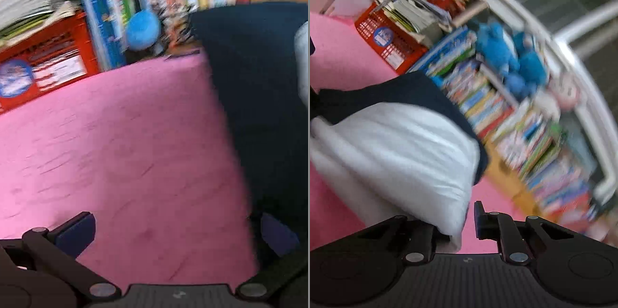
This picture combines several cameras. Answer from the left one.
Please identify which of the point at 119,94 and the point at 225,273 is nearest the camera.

the point at 225,273

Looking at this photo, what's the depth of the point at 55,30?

about 40.8 cm

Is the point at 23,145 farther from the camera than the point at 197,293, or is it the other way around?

the point at 23,145

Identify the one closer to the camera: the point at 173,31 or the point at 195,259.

the point at 195,259

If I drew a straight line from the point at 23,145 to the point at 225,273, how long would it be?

about 29.8 cm

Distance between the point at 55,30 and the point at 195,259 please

about 44.3 cm

